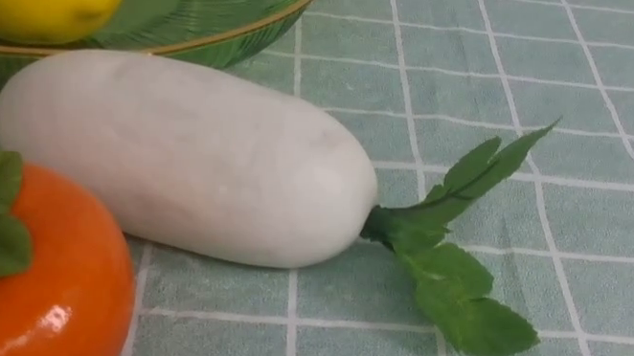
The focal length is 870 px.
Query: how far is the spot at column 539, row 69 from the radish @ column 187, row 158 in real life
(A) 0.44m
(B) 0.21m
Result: B
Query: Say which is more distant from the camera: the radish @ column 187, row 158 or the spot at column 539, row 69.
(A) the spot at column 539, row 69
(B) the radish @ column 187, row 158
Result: A
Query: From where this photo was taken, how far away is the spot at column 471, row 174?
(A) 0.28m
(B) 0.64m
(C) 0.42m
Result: A
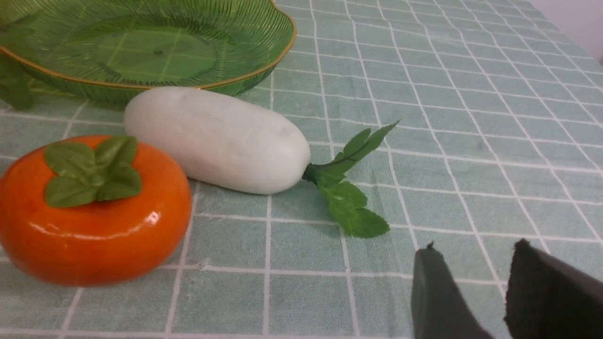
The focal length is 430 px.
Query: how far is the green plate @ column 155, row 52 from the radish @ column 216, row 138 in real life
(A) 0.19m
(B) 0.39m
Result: A
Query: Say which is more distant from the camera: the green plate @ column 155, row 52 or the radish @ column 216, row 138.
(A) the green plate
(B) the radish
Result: A
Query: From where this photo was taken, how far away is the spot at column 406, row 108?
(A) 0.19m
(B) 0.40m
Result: B
